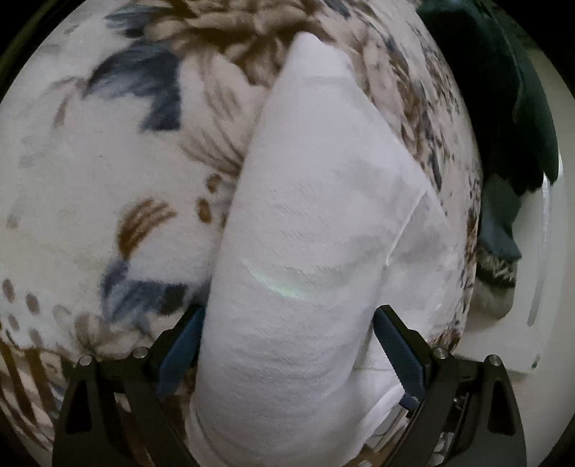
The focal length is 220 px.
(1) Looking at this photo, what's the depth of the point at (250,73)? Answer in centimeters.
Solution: 8.8 cm
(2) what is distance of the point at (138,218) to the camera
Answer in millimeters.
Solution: 75 mm
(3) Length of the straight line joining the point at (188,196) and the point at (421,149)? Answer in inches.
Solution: 9.0 in
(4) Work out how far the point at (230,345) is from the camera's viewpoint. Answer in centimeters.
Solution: 7.8 cm
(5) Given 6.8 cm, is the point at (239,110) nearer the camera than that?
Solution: No
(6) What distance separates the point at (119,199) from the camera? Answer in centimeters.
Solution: 6.7 cm
